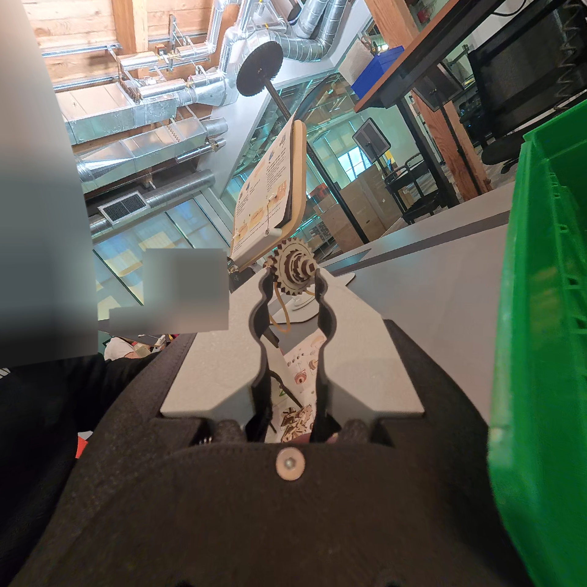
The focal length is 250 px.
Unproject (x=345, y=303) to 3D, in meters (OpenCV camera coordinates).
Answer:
(0.021, 0.004, 0.102)

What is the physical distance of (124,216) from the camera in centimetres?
414.1

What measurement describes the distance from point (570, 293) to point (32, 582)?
0.486 ft

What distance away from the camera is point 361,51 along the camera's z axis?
1334mm

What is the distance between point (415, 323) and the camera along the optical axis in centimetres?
25.4

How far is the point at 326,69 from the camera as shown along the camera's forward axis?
3.50m

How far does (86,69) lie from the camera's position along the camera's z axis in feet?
8.55

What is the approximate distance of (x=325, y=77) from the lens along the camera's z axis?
3.73m

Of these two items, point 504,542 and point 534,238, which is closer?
point 504,542

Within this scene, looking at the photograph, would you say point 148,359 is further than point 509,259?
Yes

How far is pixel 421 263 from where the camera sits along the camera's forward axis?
37.2 centimetres

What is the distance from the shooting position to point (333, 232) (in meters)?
3.88

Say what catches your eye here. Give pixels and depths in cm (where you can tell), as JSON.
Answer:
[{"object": "thin tan rubber band", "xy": [286, 314]}, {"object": "clipboard stand", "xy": [270, 190], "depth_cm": 51.3}]

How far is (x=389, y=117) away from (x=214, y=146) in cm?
282.5

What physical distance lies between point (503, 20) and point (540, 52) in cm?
168.7

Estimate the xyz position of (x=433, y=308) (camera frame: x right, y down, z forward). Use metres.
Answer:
(0.146, 0.016, 0.257)

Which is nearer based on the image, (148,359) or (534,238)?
(534,238)

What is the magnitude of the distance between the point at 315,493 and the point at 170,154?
447.8 centimetres
